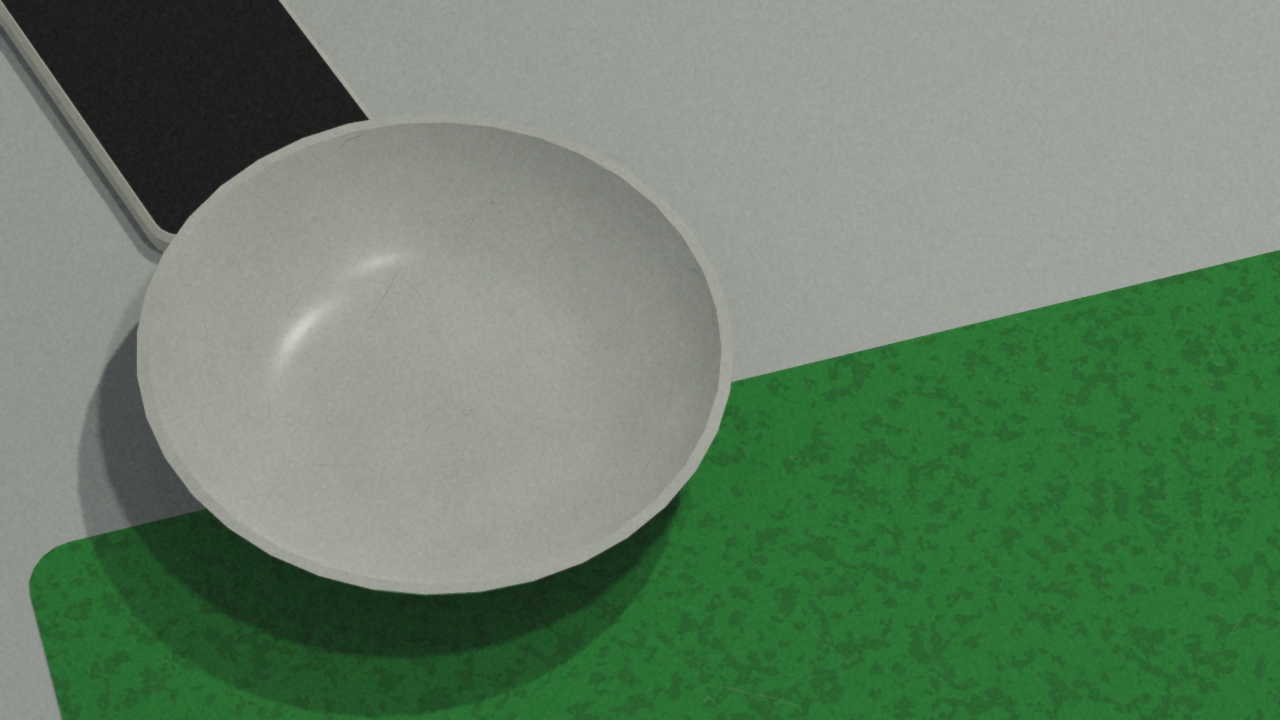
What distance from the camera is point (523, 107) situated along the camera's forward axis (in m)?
0.914

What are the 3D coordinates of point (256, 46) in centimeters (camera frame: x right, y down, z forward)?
(-10.5, -8.6, 91.2)

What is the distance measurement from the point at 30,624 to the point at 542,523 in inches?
5.03

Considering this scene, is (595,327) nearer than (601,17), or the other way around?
(595,327)

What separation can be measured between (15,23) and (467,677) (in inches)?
9.40

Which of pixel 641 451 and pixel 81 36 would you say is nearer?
pixel 641 451

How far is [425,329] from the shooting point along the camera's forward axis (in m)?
0.862

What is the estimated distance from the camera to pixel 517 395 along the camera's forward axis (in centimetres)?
85.1

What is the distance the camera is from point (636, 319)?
2.810 ft

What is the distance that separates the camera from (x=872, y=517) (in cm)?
83.9

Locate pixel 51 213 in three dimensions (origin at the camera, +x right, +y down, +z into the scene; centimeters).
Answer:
(-15.7, -3.9, 88.5)

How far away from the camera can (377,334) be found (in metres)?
0.861

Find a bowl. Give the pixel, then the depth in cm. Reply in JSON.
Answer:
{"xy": [434, 354], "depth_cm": 85.8}

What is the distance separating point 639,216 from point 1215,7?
198 millimetres

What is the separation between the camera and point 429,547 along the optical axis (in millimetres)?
820

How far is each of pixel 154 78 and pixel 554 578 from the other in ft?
0.620

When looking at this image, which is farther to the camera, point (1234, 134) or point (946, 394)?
point (1234, 134)

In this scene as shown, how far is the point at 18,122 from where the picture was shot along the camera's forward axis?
90.3 cm
